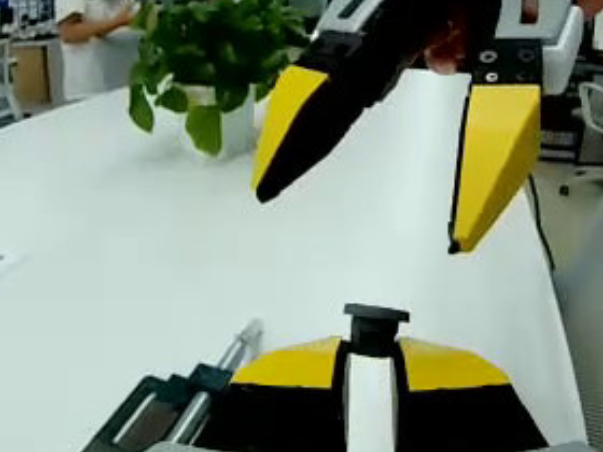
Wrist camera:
**Question:** Give me the depth of point (117, 128). No need to be exact.
**Answer:** 99cm

**Question:** What's nearer the camera in this picture, point (229, 54) or point (483, 276)?
**Answer:** Point (483, 276)

**Question:** So is the plant seen at (212, 57) further from the camera than 30cm, would you say?
**Answer:** Yep

**Question:** Which one is farther, camera-wise: point (192, 168) or point (104, 302)?
**Answer:** Point (192, 168)

**Question:** What's the camera's distance to point (296, 190)? No need to be exact.
**Answer:** 68cm

**Question:** Find the depth of point (287, 356). No need to be exact.
**Answer:** 11cm

